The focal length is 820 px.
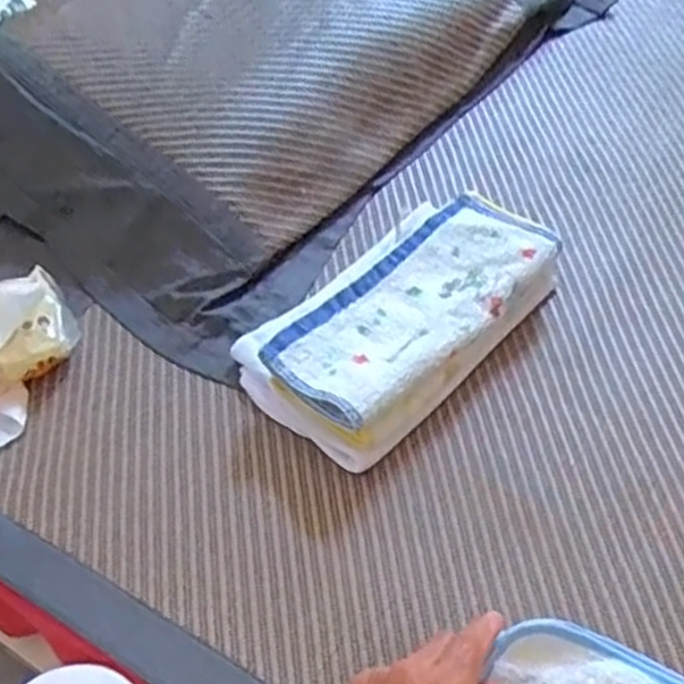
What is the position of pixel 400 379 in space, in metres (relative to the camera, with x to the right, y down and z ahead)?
(0.043, 0.027, 0.583)

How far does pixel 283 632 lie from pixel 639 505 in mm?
260

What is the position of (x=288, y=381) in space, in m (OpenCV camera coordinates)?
(-0.038, 0.030, 0.593)

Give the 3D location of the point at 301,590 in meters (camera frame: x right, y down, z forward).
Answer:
(-0.027, 0.166, 0.535)

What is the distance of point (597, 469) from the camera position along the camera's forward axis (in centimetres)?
58.0

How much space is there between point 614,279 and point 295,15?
412mm

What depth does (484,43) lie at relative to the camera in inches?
35.51

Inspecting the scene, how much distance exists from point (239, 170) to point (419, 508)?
347 mm

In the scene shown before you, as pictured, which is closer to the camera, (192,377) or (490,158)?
(192,377)

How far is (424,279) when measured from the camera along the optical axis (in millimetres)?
668

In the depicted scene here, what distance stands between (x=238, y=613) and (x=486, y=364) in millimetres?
275

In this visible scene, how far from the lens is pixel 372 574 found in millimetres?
539

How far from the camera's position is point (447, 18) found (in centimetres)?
87.8

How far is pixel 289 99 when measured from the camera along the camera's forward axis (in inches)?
30.89

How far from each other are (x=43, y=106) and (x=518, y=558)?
22.92 inches

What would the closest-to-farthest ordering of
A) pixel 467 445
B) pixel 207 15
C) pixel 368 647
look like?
pixel 368 647 → pixel 467 445 → pixel 207 15

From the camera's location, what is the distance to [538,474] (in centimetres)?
58.2

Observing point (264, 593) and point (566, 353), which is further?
point (566, 353)

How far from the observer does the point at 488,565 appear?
1.765ft

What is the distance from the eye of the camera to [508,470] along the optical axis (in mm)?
588

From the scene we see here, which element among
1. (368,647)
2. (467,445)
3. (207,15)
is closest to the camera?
(368,647)

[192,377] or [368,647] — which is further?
[192,377]

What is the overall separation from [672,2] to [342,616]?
0.844 metres
